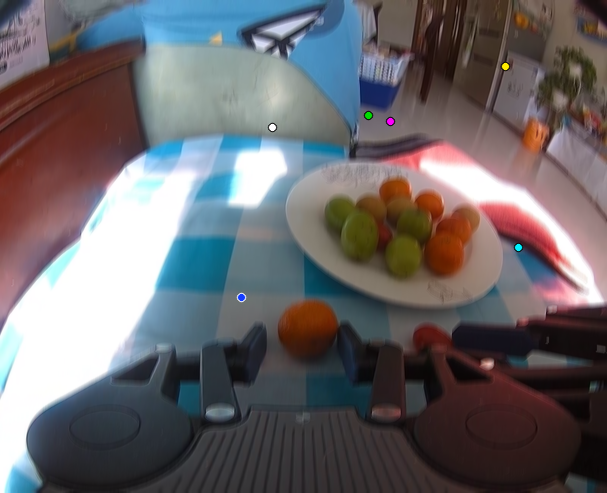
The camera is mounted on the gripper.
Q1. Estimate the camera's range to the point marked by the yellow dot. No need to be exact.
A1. 69 inches

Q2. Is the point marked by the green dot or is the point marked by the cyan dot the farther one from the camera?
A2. The point marked by the green dot

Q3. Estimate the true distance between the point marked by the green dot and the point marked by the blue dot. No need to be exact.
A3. 62 inches

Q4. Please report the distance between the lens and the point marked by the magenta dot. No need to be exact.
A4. 55 inches

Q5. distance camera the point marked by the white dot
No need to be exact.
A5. 14 inches

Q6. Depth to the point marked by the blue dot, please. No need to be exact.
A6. 7 inches

